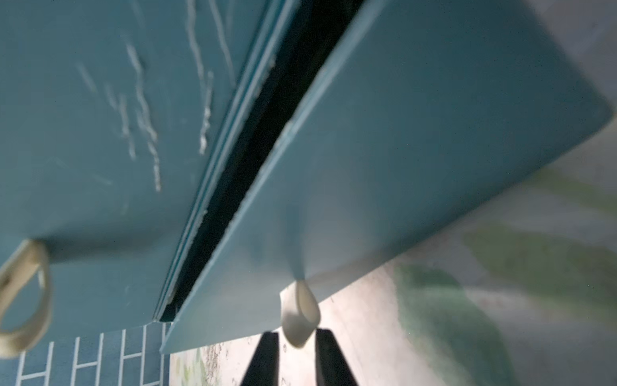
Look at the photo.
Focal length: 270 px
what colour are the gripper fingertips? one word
Black
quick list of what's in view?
two blue panels, pale handles, gripper tips, leaf-patterned surface
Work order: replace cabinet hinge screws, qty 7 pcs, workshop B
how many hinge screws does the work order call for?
7 pcs
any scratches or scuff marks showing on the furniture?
yes, pale streaks at upper left
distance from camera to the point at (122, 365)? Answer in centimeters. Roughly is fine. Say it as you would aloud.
fifty-eight centimetres
